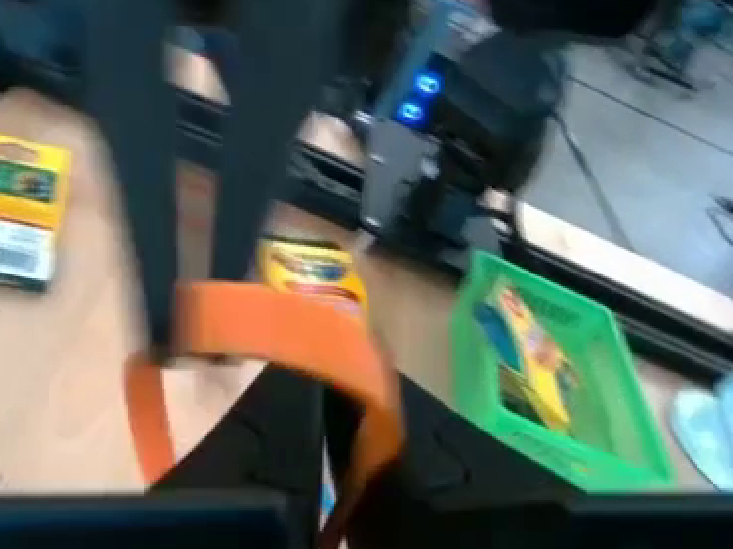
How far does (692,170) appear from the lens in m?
4.357

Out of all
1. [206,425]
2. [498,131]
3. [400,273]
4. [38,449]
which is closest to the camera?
[38,449]

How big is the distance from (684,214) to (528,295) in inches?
140.93

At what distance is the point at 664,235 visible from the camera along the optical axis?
3363mm

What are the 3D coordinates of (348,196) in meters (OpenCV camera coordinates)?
(-0.016, -0.063, 0.520)

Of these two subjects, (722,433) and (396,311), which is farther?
(722,433)

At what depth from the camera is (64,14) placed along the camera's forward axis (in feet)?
0.333

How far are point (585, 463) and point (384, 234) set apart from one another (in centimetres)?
21.6

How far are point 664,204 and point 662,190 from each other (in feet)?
0.620

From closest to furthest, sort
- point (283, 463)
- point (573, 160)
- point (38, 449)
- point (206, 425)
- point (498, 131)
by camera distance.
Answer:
point (283, 463), point (38, 449), point (206, 425), point (498, 131), point (573, 160)

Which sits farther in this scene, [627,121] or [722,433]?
[627,121]

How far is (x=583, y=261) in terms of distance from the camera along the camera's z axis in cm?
66.7

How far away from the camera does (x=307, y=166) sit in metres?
0.513

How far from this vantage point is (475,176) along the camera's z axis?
49.8 cm

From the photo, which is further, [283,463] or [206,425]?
[206,425]

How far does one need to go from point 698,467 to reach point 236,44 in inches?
20.60

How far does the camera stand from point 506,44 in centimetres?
44.9

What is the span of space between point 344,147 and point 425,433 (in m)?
0.559

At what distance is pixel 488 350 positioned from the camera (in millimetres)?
390

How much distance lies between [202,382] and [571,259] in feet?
1.417

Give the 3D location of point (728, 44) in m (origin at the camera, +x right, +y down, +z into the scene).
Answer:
(2.726, -1.765, 5.284)

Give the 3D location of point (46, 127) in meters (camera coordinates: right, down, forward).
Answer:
(-0.233, -0.107, 0.435)

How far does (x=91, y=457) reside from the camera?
0.919 feet
